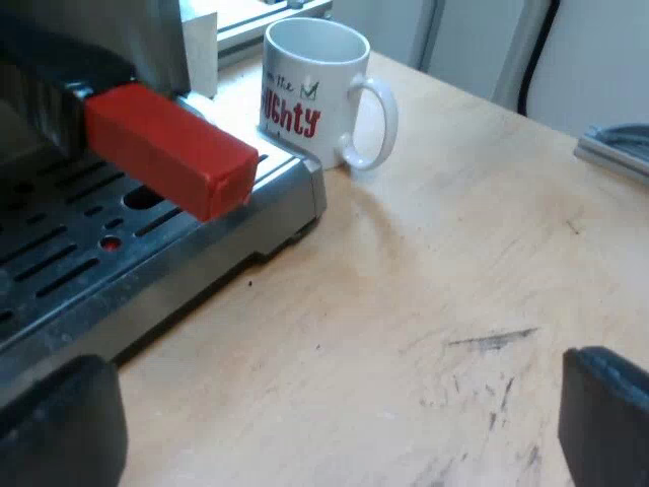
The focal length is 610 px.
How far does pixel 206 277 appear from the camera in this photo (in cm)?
35.2

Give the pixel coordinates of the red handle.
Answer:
(167, 152)

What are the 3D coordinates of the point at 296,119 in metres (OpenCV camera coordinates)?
(-0.028, -0.107, 0.472)

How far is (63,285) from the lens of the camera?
11.75 inches

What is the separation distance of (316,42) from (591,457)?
1.499 ft

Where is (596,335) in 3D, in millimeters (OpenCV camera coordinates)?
(175, 51, 412)

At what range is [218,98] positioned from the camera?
57.0cm

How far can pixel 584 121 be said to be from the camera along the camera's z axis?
1.400 metres

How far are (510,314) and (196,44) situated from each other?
0.336 metres

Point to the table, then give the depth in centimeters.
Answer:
[406, 325], 39.3 centimeters

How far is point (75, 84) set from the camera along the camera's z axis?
0.165 meters

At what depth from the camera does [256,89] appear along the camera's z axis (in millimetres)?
595

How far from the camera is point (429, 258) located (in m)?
0.446

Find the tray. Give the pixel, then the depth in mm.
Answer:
(299, 188), 403 mm

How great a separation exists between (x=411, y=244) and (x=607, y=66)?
1083 mm

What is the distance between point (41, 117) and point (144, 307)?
0.158 metres

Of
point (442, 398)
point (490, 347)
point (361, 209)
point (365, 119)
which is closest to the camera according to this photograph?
point (442, 398)

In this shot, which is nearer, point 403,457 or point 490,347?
point 403,457

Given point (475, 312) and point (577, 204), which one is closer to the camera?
point (475, 312)

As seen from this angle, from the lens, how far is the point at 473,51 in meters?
1.486
